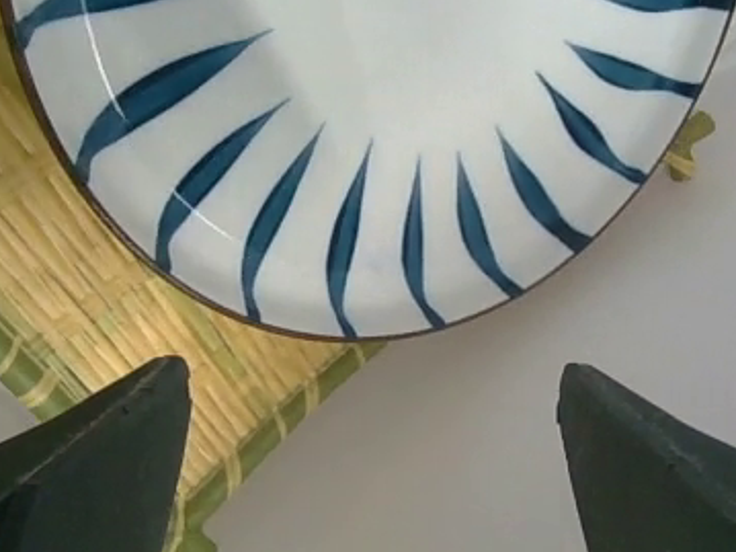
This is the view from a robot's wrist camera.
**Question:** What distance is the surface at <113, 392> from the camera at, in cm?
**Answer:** The surface at <113, 392> appears at a camera distance of 12.5 centimetres.

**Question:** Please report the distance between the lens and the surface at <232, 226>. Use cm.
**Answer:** Along the camera's viewing axis, the surface at <232, 226> is 20.5 centimetres out.

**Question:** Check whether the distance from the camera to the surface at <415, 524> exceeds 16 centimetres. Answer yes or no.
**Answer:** yes

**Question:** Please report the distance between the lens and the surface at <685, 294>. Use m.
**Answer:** The estimated depth of the surface at <685, 294> from the camera is 0.237 metres.

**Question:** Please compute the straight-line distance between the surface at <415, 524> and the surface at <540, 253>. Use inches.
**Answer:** The segment joining the surface at <415, 524> and the surface at <540, 253> has a length of 3.5 inches.

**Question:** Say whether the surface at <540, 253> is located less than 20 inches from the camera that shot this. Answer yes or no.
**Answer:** yes

